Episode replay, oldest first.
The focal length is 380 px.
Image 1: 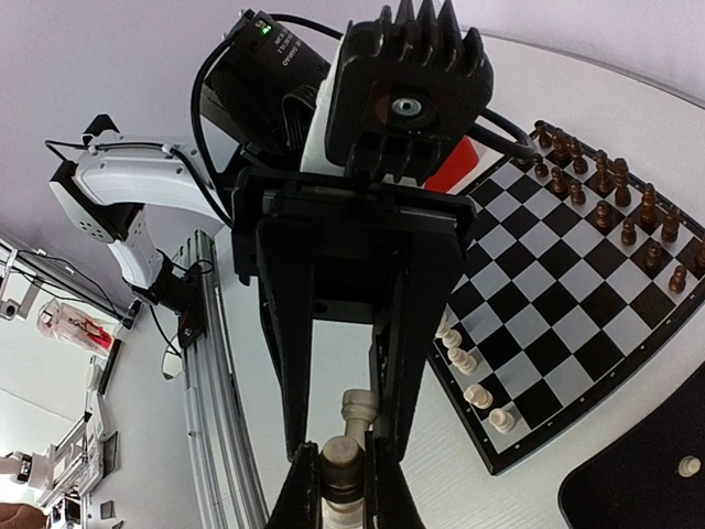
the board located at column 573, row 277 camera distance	298 millimetres.
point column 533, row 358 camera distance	287 millimetres.
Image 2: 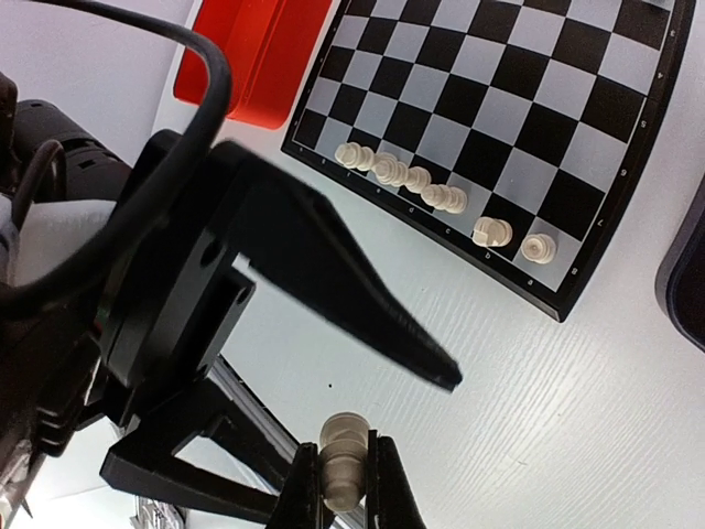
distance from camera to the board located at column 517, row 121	205 millimetres.
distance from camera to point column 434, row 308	265 millimetres.
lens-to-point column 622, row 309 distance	181 millimetres.
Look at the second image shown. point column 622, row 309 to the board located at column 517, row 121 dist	130 millimetres.
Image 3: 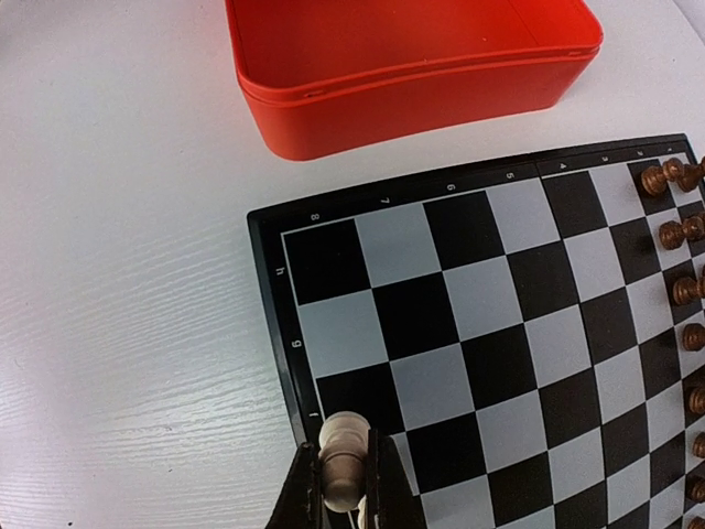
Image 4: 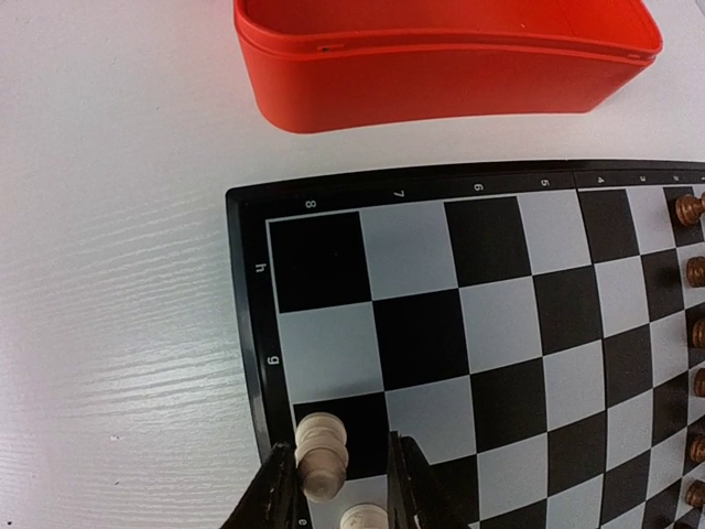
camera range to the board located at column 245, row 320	126 millimetres.
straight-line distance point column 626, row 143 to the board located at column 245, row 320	211 millimetres.
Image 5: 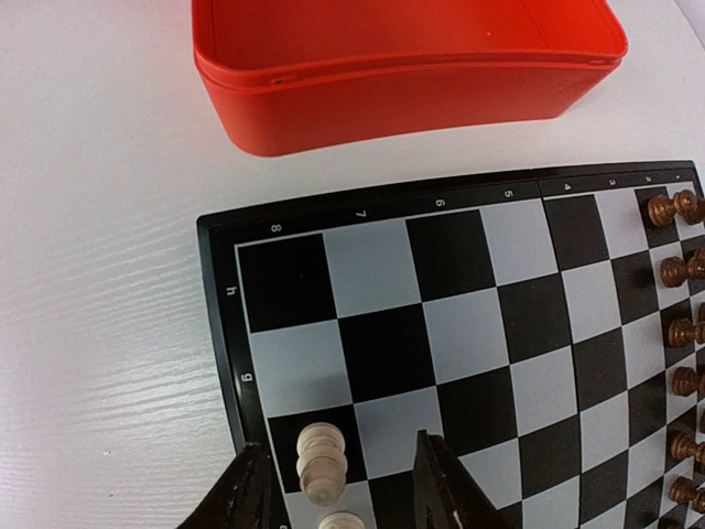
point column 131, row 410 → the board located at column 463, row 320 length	143 millimetres.
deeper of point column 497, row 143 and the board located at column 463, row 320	Point column 497, row 143.
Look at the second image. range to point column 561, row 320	194 millimetres.
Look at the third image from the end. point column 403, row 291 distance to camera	159 millimetres.
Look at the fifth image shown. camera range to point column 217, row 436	140 millimetres.
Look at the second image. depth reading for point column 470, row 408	247 millimetres.
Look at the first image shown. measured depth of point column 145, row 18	513 millimetres.
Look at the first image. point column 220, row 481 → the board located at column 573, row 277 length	471 millimetres.
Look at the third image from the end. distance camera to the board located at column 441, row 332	156 millimetres.
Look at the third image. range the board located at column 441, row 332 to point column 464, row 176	72 millimetres.
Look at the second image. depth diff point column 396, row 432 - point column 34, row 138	181 millimetres.
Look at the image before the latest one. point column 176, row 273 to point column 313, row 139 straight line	78 millimetres.
